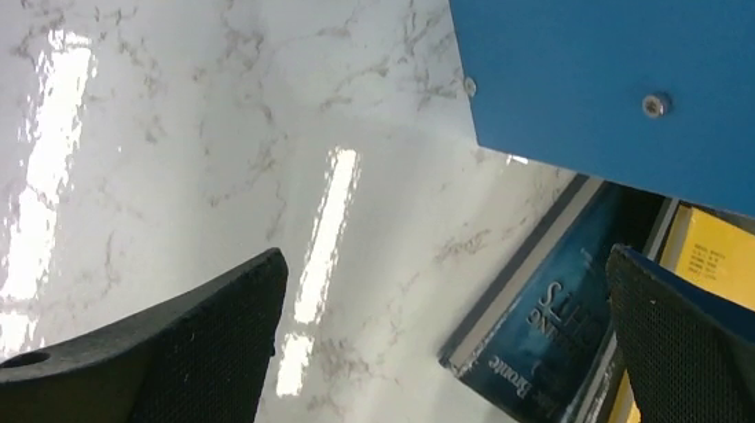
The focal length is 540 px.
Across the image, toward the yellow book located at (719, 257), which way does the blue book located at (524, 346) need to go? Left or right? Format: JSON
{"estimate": "right"}

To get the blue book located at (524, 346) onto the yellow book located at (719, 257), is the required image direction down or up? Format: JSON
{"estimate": "up"}

